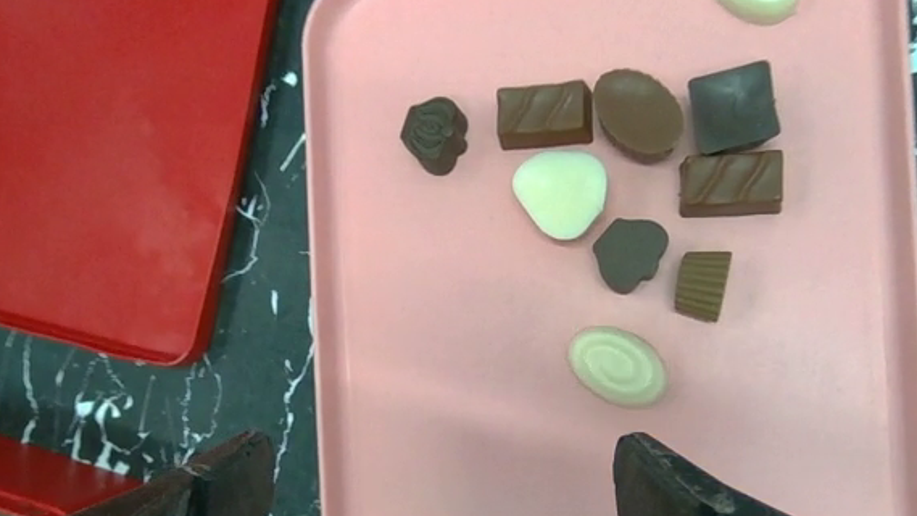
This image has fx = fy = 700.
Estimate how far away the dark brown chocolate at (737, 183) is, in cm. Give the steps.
Actual size ≈ 3.4 cm
Endpoints: (681, 185), (783, 182)
Size in the image = sqrt((783 - 681)^2 + (185 - 182)^2) = 102 px
Distance = focal length * actual size / size in the image = 700 * 3.4 / 102 = 23.3 cm
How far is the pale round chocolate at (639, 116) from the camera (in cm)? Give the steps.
Actual size ≈ 3.7 cm
Endpoints: (601, 77), (672, 149)
Size in the image = sqrt((672 - 601)^2 + (149 - 77)^2) = 101 px
Distance = focal length * actual size / size in the image = 700 * 3.7 / 101 = 25.6 cm
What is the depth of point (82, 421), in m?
0.32
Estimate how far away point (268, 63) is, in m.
0.30
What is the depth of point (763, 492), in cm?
25.3
